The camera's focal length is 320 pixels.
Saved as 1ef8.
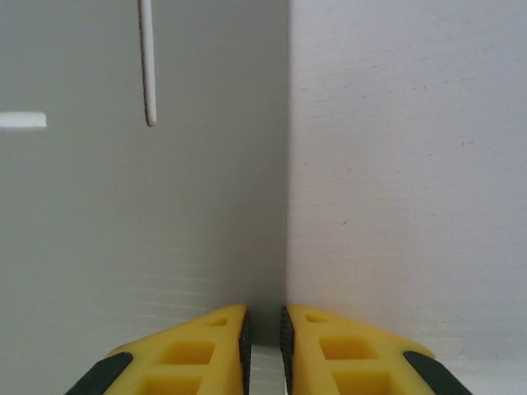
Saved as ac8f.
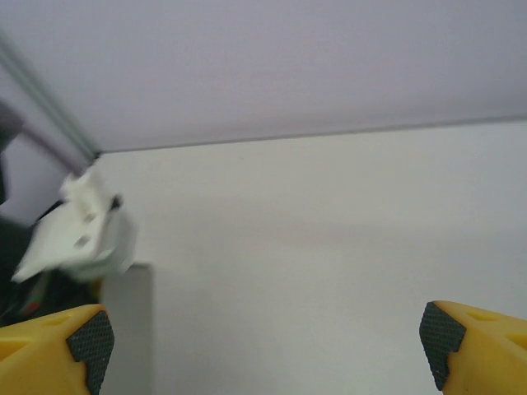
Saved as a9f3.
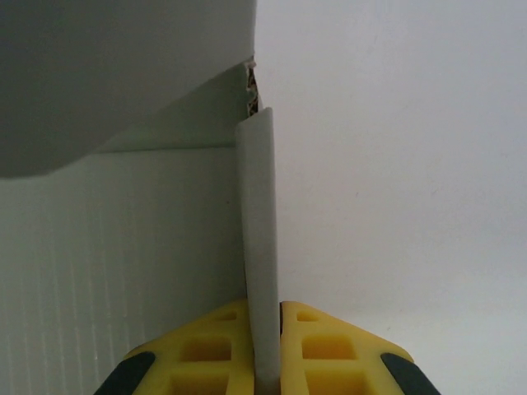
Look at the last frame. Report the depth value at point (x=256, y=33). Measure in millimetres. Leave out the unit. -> 114
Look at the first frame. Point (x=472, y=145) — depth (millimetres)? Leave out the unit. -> 72
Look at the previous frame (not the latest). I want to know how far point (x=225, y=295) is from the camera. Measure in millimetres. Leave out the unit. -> 413
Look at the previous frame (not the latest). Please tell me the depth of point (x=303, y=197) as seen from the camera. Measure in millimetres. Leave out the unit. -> 489
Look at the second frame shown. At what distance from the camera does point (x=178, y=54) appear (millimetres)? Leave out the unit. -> 557
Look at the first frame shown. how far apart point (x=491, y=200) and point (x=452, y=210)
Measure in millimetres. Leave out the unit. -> 9
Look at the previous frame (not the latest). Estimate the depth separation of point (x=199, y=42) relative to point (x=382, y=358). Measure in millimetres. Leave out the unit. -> 220
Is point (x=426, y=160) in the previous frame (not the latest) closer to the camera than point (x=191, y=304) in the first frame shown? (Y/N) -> N
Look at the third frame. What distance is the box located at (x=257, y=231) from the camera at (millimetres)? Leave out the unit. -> 58
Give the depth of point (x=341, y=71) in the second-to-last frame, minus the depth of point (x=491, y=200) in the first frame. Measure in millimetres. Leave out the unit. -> 430
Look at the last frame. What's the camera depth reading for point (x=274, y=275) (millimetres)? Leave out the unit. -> 61
